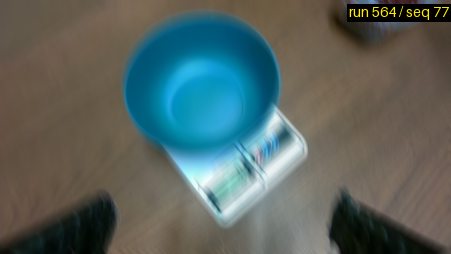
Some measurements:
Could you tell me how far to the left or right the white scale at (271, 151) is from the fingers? 5.9 cm to the right.
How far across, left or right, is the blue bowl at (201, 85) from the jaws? 3.4 cm to the left.
